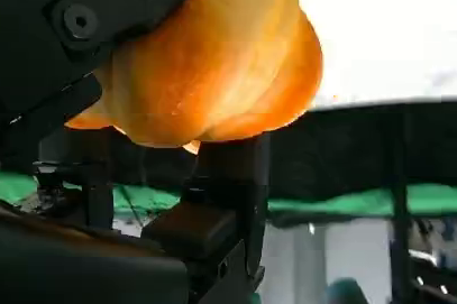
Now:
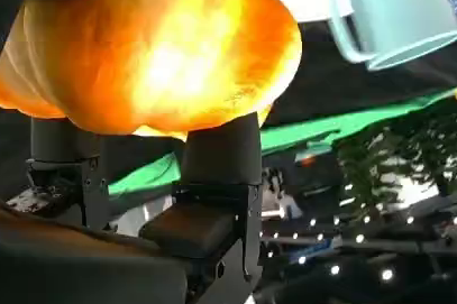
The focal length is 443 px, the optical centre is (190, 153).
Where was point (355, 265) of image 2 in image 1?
out of view
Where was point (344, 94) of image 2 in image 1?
out of view
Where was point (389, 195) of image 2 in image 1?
out of view
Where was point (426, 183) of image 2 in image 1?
out of view
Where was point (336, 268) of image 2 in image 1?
out of view
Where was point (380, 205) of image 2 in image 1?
out of view
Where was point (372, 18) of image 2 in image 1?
out of view
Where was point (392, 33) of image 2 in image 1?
out of view
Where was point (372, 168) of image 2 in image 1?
out of view
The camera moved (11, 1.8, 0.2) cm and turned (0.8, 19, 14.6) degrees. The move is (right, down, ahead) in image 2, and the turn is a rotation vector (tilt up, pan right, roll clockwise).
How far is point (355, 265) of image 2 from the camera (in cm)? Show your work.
Match in image 1: out of view, so can't triangulate
Depth ≈ 544.8 cm
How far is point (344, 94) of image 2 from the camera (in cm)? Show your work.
Match in image 1: out of view, so can't triangulate
Depth ≈ 87.7 cm
